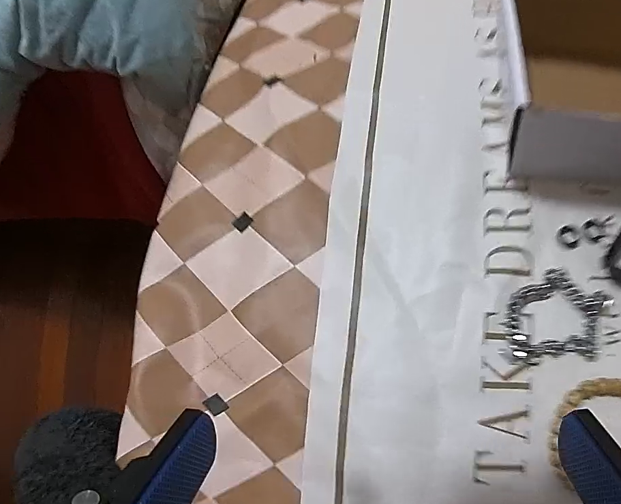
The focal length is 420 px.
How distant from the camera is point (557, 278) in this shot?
0.207 meters

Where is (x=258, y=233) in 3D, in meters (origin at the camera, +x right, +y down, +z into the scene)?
(-0.034, -0.013, 0.276)

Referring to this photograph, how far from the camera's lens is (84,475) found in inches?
8.53

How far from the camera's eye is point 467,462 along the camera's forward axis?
7.49 inches

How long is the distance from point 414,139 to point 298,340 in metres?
0.149

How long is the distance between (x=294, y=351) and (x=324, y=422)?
45 mm

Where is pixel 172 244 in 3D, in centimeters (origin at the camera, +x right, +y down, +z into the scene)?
(-10.1, -0.7, 29.6)

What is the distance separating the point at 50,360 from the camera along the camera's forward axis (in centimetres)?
89.9

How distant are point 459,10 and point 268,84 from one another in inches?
6.81

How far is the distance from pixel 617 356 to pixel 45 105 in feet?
2.044

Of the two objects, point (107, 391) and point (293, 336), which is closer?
point (293, 336)

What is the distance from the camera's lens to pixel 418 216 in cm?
24.6

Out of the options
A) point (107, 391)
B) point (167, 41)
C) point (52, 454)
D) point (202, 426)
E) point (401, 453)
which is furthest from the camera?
point (107, 391)

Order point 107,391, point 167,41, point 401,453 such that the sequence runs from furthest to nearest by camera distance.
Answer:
point 107,391 → point 167,41 → point 401,453

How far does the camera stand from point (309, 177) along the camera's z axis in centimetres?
27.9

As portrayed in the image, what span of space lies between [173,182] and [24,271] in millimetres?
1042

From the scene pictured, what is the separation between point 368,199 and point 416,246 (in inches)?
1.74

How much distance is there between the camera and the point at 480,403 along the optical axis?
0.653 feet

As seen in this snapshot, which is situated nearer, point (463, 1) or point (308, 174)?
point (308, 174)

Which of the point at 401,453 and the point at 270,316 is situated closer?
the point at 401,453

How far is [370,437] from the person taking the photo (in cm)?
21.1

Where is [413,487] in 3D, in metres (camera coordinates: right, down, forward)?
(0.052, 0.127, 0.195)

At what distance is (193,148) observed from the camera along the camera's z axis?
12.74 inches
